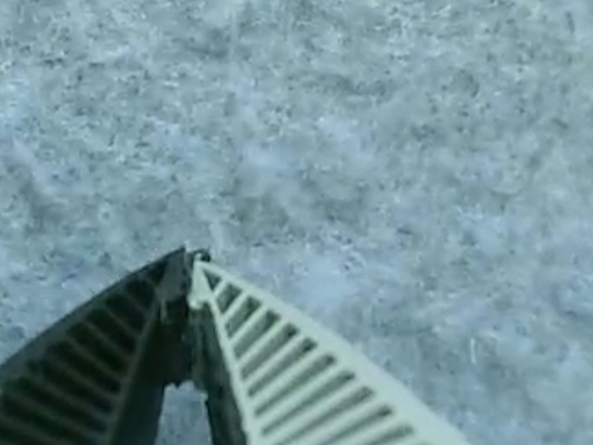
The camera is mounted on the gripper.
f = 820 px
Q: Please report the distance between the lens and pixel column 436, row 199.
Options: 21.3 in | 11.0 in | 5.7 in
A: 5.7 in
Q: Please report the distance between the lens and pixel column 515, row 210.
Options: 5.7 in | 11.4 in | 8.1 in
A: 5.7 in
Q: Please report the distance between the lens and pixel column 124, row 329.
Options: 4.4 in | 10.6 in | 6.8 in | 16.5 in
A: 4.4 in
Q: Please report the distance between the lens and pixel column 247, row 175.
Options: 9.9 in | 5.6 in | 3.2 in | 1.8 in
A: 5.6 in
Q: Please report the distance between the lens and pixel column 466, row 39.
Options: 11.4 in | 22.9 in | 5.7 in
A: 5.7 in
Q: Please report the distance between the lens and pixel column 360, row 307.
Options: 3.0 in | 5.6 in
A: 5.6 in
